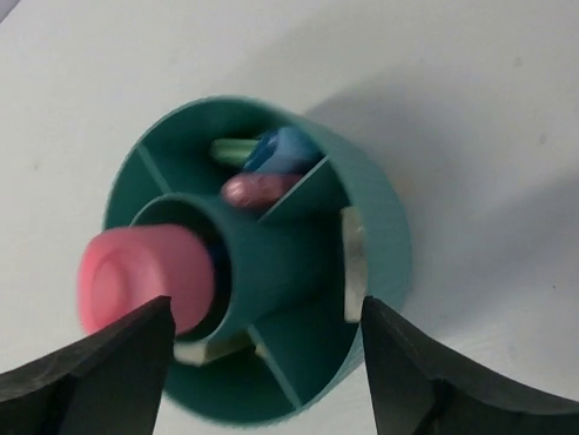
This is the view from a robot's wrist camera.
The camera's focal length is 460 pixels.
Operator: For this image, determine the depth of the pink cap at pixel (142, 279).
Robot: 15.0 cm.
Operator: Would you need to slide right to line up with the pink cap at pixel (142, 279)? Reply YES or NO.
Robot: NO.
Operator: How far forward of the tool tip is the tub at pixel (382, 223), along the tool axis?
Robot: 5.3 cm.
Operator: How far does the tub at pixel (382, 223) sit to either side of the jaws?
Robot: Right by 4.7 cm.
